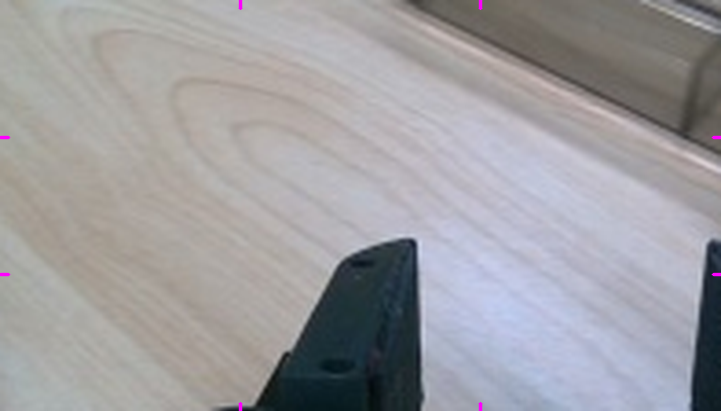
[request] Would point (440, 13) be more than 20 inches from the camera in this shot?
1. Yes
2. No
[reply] 2.
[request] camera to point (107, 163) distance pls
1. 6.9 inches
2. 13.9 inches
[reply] 1.
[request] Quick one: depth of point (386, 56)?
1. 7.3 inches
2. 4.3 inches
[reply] 1.
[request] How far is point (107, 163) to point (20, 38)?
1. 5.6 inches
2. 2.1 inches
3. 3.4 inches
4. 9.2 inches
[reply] 2.
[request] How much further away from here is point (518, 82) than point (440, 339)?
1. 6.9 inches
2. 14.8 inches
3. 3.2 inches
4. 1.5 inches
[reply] 4.
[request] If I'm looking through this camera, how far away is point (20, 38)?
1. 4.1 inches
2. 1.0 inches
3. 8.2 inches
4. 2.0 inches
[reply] 3.
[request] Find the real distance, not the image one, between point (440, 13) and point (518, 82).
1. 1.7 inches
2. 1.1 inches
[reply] 2.
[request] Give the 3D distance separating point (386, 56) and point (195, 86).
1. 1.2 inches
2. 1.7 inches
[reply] 2.
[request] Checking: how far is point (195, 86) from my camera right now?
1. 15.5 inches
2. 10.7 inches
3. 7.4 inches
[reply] 3.
